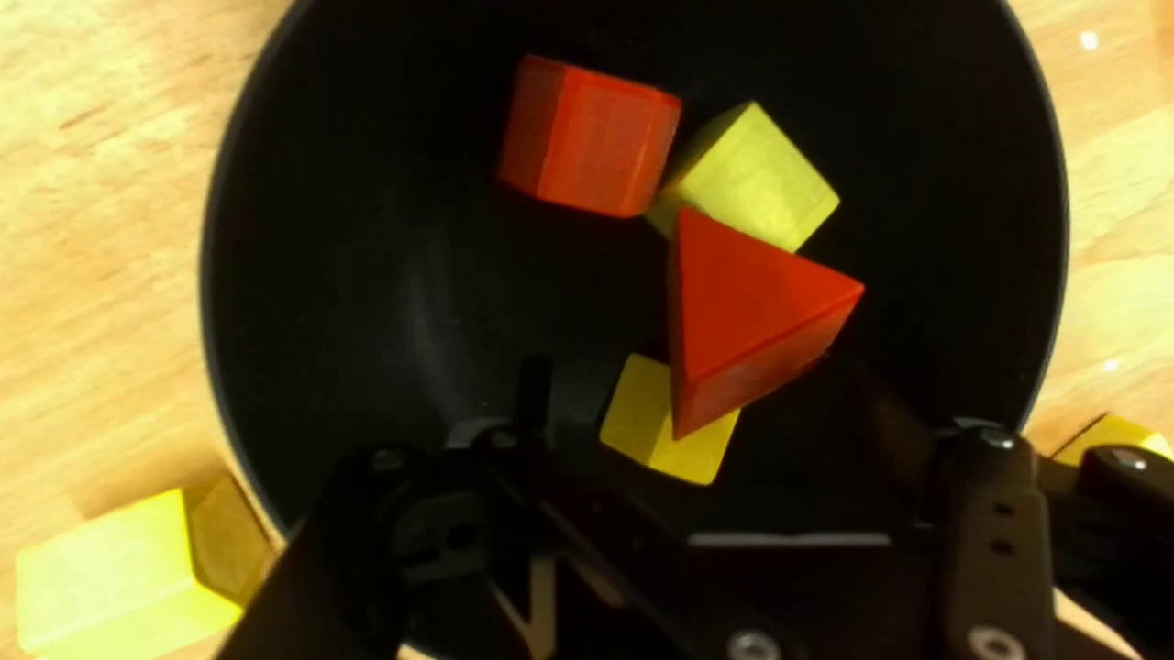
Q1. Can you see whether the red block near (592, 122) or the small yellow block near (637, 423) is farther from the camera?
A1. the small yellow block

Q2. From this photo, how wide is the red block near (592, 122)? Roughly is fine.
A2. 4cm

